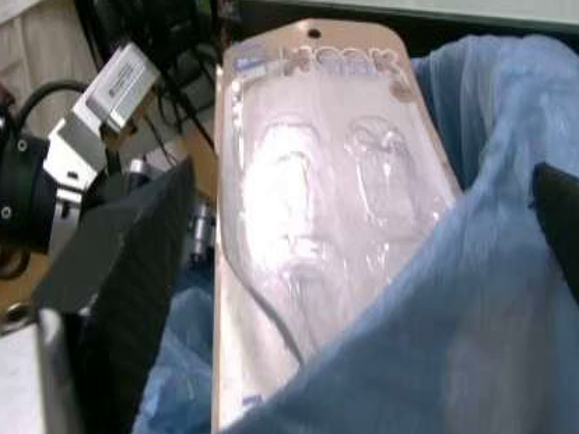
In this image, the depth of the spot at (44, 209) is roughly 266 millimeters.
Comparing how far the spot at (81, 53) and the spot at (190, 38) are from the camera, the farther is the spot at (190, 38).
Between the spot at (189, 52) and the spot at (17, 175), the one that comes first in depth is the spot at (17, 175).
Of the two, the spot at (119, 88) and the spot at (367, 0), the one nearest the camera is the spot at (119, 88).
